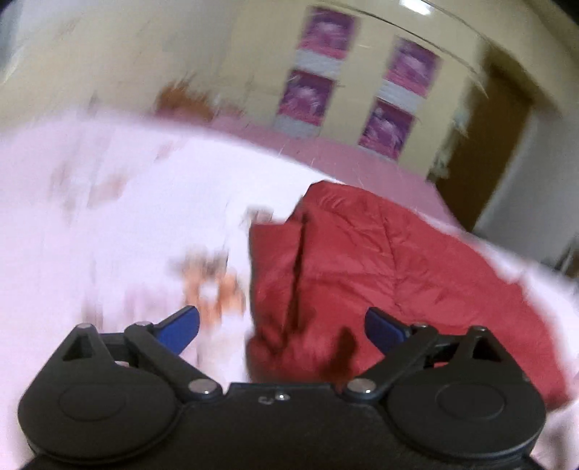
Prompt: How much deeper does the surface at (251,95) sit in the image than the surface at (95,242)? (Unit: cm)
Response: 194.9

Prompt: From where this photo was taken, how far away is the surface at (321,371)? (Unit: cm)
Response: 15.1

Prompt: quick q: the surface at (77,181) under 12 cm from the cam? True or false?
Response: False

Prompt: Depth-wise, the surface at (364,147) or the surface at (394,236): which comes first?
Response: surface at (394,236)

Prompt: the depth at the surface at (287,33)? (Unit: cm)
Response: 175.1

Prompt: If you measured straight from the surface at (251,95) to the surface at (95,242) with a ruler, what would you get? (Unit: cm)
Response: 236.6

